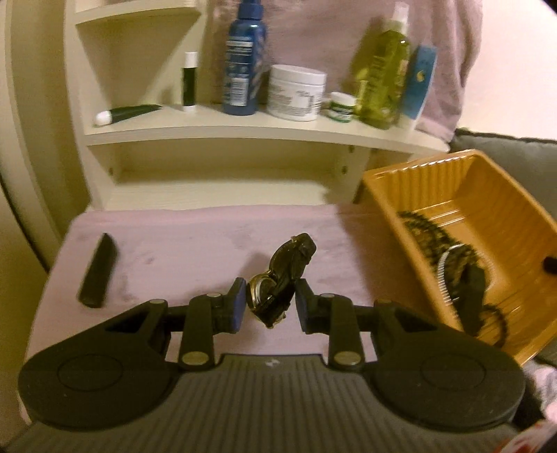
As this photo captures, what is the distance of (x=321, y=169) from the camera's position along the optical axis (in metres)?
0.390

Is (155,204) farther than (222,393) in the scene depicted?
Yes

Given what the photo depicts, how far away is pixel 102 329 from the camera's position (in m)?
0.064

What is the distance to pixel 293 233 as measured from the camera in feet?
0.904

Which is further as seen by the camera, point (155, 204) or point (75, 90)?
point (155, 204)

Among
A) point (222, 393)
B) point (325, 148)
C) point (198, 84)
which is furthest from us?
point (325, 148)

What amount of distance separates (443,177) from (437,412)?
13.72 inches

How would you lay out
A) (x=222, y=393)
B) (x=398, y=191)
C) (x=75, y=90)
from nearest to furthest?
(x=222, y=393)
(x=75, y=90)
(x=398, y=191)

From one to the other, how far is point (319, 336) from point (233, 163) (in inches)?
10.07

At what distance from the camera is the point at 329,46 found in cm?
25.9

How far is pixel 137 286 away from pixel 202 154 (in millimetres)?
208

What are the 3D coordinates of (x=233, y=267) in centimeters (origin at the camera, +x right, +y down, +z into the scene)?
(-3.6, 3.9, 23.0)

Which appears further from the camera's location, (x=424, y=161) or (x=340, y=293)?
(x=424, y=161)

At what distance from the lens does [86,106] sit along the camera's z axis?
0.196m

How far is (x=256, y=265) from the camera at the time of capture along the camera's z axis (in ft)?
0.778

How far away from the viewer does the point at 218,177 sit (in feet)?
1.109

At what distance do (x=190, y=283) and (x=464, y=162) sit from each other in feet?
1.242

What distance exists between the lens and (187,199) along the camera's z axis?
29.3cm

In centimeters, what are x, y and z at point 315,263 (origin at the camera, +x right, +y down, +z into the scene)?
(4.1, 3.9, 25.1)

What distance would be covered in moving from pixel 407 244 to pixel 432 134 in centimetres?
26.1

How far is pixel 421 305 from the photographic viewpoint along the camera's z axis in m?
0.226

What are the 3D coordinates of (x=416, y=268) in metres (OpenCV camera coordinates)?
(0.125, 0.039, 0.202)
